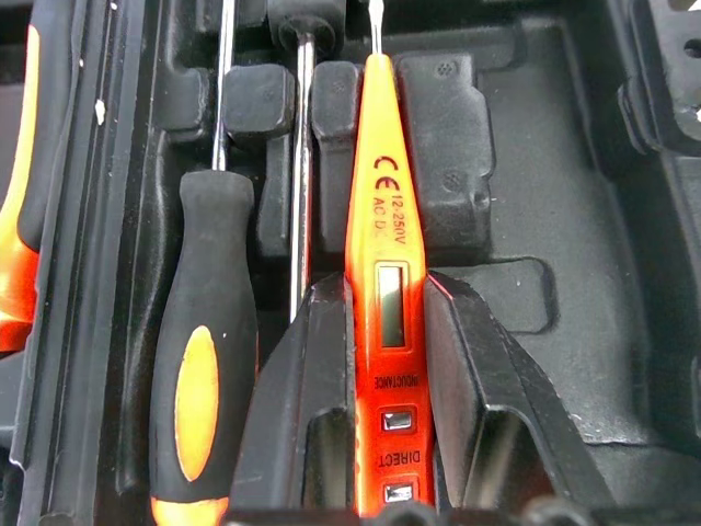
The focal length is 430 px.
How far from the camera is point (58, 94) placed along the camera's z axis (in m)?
0.11

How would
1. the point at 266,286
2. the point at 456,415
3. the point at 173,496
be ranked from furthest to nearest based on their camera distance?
1. the point at 266,286
2. the point at 173,496
3. the point at 456,415

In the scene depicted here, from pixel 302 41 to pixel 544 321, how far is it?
9.8cm

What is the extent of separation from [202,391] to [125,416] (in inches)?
0.76

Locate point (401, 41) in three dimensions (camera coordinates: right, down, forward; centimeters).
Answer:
(1.5, -6.7, 12.8)

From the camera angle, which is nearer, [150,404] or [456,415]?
[456,415]

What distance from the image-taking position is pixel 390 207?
3.75 inches

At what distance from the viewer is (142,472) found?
96 millimetres

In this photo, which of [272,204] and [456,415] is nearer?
[456,415]

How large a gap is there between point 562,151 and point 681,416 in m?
0.07

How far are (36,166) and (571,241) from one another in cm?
13.9

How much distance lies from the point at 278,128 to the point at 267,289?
0.135 ft

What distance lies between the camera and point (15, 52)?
138mm

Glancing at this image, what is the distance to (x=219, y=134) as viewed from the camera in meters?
0.11

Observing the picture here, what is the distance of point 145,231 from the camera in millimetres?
106

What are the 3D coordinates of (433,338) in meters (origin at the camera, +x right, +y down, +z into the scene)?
(0.016, 0.015, 0.084)

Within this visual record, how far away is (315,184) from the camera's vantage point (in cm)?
11.0

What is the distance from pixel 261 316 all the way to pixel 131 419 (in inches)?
1.46

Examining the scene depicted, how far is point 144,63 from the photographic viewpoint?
4.41 inches

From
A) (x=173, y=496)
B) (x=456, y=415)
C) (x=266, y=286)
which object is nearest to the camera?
(x=456, y=415)

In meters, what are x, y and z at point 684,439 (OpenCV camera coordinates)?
(0.072, 0.039, 0.092)

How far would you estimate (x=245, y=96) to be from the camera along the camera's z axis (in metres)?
0.11
